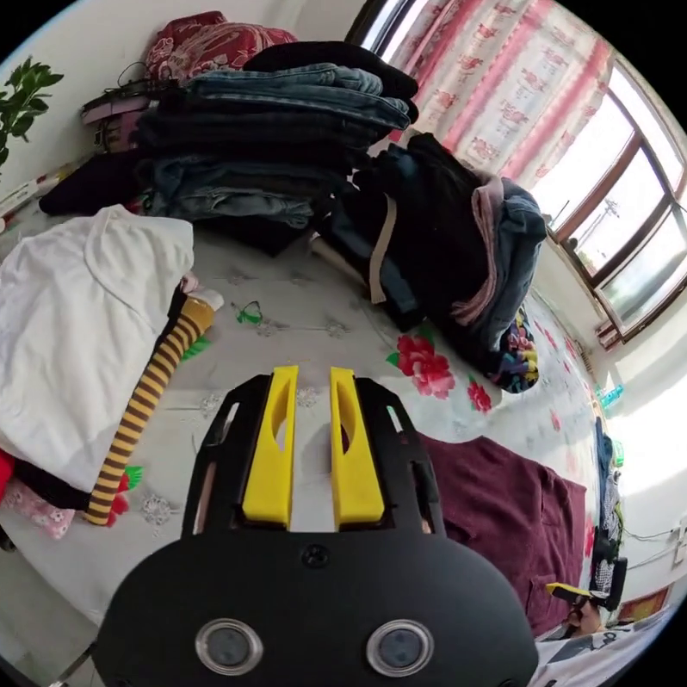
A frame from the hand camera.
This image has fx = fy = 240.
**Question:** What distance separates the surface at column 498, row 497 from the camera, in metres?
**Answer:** 0.356

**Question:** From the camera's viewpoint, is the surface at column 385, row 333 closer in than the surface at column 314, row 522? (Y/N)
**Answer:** N

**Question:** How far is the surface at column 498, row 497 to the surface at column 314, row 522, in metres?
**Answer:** 0.366

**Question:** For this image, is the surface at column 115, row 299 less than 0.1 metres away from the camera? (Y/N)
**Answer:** N

